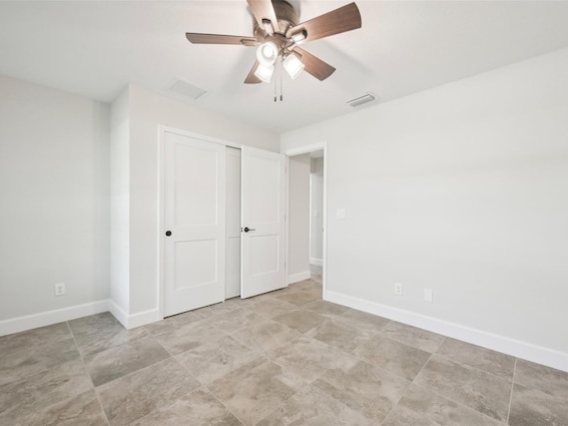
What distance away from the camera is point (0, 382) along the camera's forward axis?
186cm

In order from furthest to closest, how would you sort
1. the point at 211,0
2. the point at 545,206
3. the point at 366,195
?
the point at 366,195 > the point at 545,206 > the point at 211,0

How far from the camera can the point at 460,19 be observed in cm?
166

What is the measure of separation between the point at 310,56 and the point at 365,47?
1.83 ft

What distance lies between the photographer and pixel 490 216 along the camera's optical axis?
86.6 inches

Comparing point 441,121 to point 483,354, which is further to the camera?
point 441,121

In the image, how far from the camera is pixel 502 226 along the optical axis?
7.02 ft

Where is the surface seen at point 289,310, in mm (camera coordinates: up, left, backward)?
(-1202, -71, -3130)

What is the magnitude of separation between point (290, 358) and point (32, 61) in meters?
3.41

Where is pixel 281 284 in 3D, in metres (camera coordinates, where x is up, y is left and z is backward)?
(-1.12, 0.02, -4.00)

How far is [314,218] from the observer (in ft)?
19.6

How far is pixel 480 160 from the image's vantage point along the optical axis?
7.40 ft

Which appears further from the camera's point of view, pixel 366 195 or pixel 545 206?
pixel 366 195

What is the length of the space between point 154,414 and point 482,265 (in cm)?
278

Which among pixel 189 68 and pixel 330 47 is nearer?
pixel 330 47

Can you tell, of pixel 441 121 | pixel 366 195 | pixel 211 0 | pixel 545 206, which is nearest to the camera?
pixel 211 0

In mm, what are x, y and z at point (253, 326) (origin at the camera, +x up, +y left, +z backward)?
(-1200, 311, -2699)

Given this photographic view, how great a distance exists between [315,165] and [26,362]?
527 centimetres

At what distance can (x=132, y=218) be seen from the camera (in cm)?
270

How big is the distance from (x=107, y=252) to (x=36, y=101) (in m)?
1.74

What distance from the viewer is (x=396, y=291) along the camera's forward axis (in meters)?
2.80

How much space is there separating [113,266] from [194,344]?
1.51 m

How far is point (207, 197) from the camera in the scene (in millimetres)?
3272
